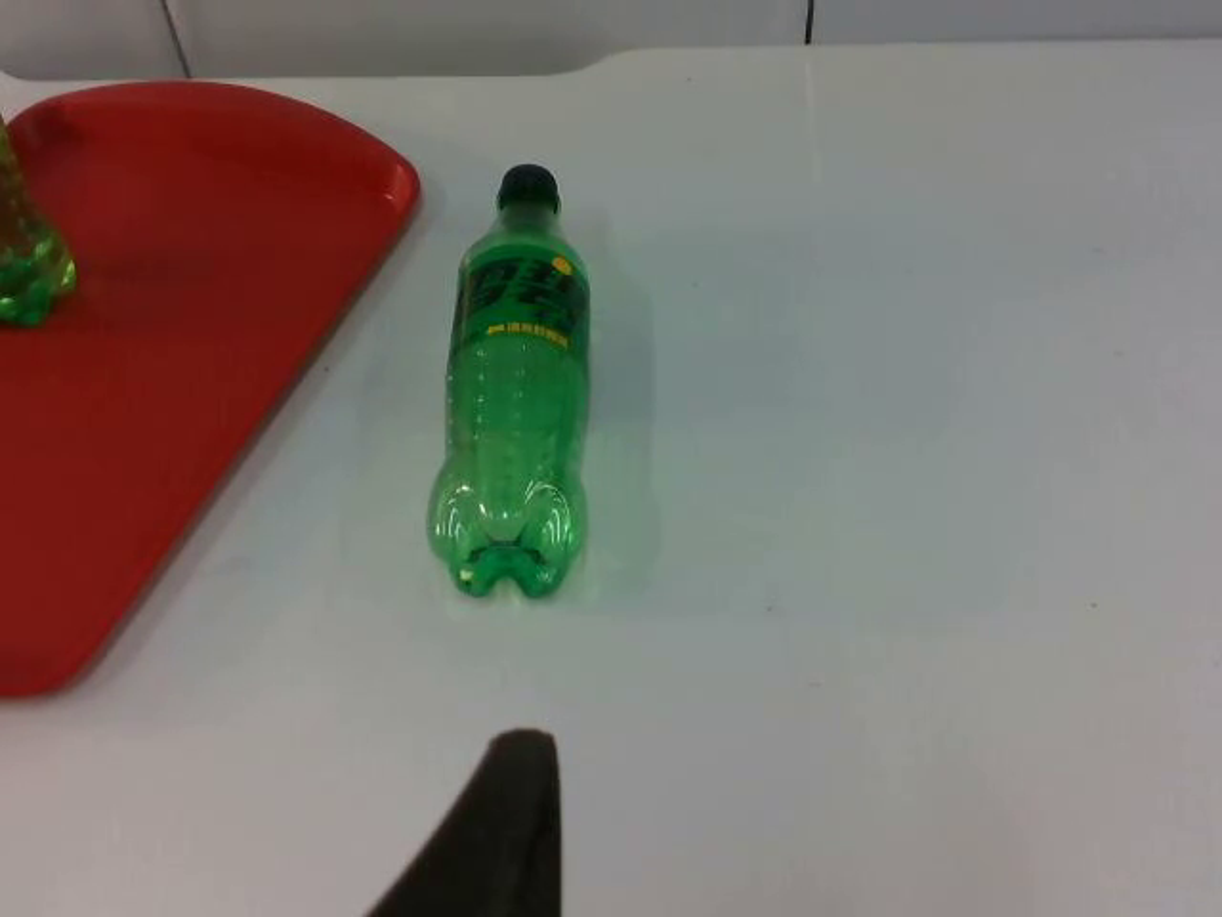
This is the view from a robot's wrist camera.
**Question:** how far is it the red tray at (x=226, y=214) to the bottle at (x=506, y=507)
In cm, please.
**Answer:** approx. 30 centimeters

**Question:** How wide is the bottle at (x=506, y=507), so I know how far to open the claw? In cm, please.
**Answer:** approx. 6 centimeters

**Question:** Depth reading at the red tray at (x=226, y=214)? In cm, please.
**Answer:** approx. 63 centimeters

